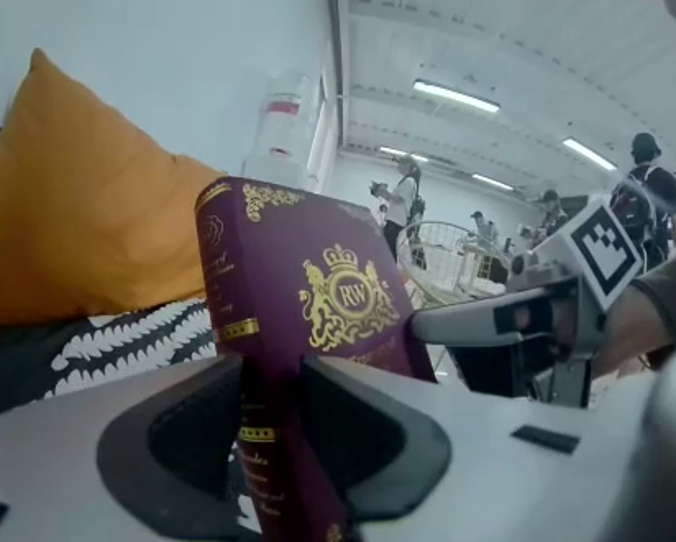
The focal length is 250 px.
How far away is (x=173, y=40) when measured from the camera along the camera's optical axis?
0.387m

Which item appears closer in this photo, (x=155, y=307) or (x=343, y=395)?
(x=343, y=395)

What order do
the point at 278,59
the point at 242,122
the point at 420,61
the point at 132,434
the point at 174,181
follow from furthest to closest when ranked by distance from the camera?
the point at 420,61, the point at 278,59, the point at 242,122, the point at 174,181, the point at 132,434

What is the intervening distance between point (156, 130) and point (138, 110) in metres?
0.079

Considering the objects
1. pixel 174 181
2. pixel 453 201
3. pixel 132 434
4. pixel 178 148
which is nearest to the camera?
pixel 132 434

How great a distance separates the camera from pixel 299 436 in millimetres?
102

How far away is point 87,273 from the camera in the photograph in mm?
230

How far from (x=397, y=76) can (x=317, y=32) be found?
1.750 meters

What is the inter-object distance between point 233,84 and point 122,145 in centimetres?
72.7

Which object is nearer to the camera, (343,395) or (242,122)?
(343,395)

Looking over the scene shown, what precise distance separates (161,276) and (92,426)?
41.8 cm

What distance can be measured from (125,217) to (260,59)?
3.683 ft

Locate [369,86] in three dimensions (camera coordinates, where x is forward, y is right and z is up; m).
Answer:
(3.342, 0.648, 2.817)

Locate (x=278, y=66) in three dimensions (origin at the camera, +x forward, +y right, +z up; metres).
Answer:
(1.128, -0.280, 1.182)

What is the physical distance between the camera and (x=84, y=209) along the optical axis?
210mm

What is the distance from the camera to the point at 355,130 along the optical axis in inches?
180.30

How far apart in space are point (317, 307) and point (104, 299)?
35.2cm

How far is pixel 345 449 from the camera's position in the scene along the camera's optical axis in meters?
0.082

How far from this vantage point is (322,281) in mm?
133

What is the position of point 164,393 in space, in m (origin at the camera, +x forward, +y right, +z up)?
(0.057, -0.047, -0.038)

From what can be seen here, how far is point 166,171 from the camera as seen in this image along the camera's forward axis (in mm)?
374

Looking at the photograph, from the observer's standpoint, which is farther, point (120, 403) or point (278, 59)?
point (278, 59)

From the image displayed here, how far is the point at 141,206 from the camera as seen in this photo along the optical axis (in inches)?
12.20
